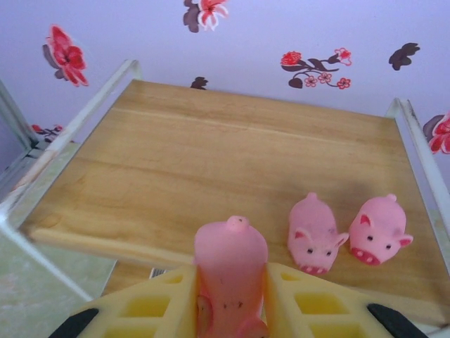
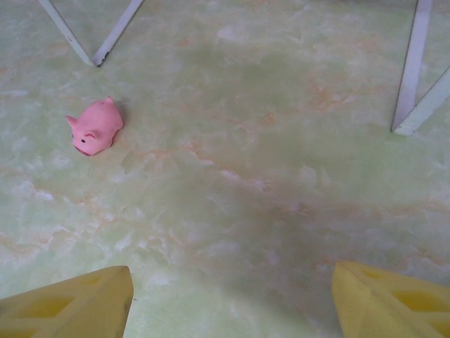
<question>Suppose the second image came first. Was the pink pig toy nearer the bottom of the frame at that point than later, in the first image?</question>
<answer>No</answer>
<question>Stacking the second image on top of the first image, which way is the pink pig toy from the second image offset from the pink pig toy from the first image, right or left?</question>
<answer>Left</answer>
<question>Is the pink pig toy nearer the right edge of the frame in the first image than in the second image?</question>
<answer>Yes</answer>
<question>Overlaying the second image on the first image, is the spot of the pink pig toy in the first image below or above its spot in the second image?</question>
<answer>Below</answer>
